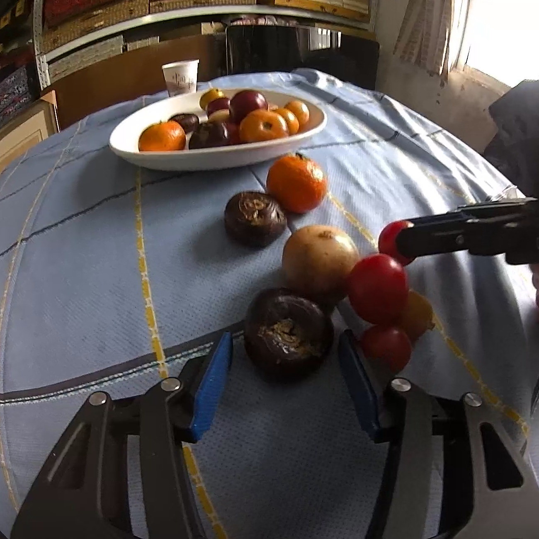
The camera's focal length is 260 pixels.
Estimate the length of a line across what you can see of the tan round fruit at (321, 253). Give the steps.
Real size ≈ 4.1 cm
Edges: (304, 296), (333, 226)
Size in pixels = √((333 − 304)² + (296 − 226)²) = 76 px
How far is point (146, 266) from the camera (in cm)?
15.2
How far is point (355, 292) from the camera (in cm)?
11.6
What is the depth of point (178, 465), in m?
0.044
